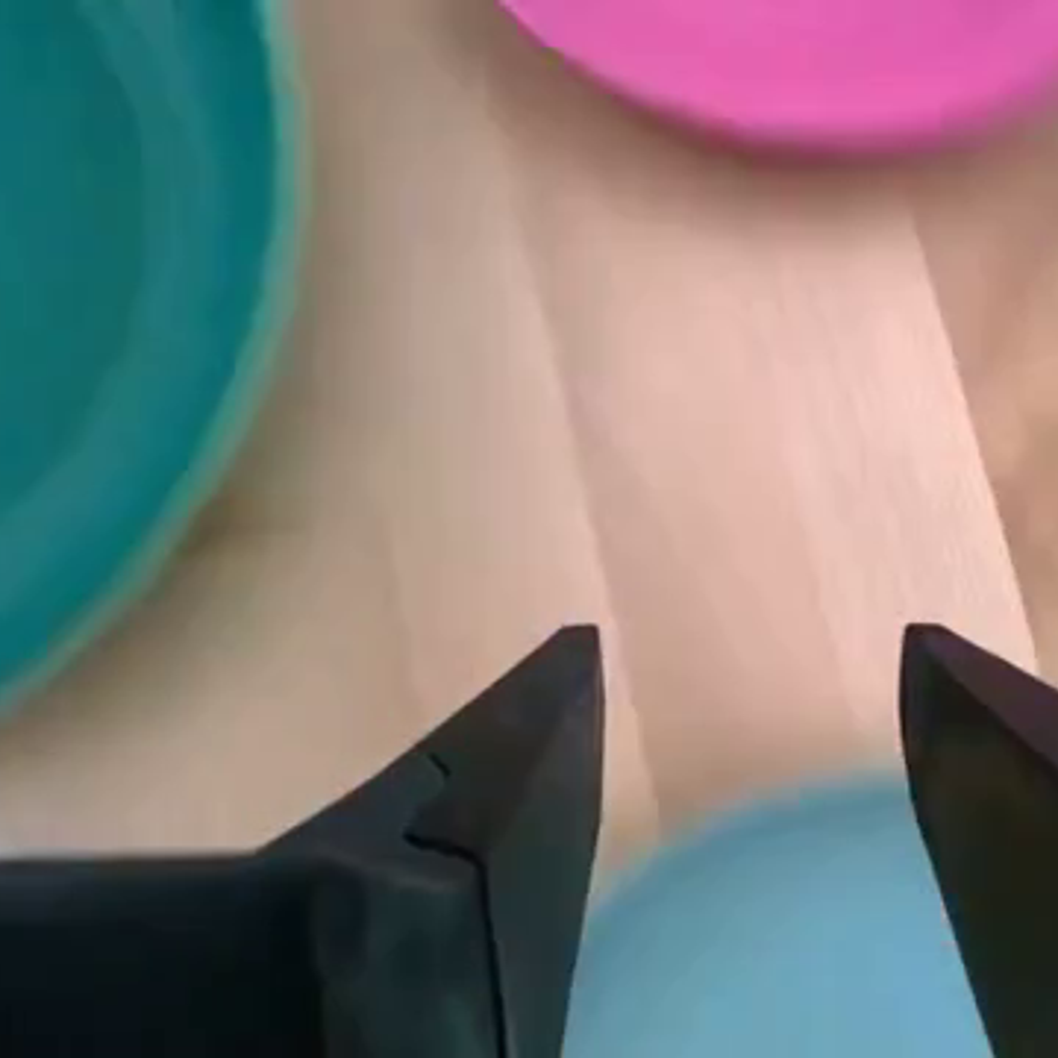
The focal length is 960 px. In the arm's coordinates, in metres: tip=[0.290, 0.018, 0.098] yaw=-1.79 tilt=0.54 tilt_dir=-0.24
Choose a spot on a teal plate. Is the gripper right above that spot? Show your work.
Teal plate: pixel (7, 163)
Where the gripper would land: (705, 700)
Error right in the image ≈ -0.157 m
Error up in the image ≈ 0.117 m
Image right, in the arm's axes = (cos(yaw), sin(yaw)) = (cos(-1.79), sin(-1.79)) = (-0.217, -0.976)
Image up, in the arm's axes = (-sin(yaw), cos(yaw)) = (0.976, -0.217)
Move = error right * image right + error up * image up = -0.157 * (-0.217, -0.976) + 0.117 * (0.976, -0.217) = (0.148, 0.128) m
New position = tip + move = (0.290, 0.018) + (0.148, 0.128) = (0.438, 0.146) m
Distance to move = sqrt(0.148^2 + 0.128^2) = 0.196 m
Lined up (within 0.02 m)? 0.196 >= 0.02, so no
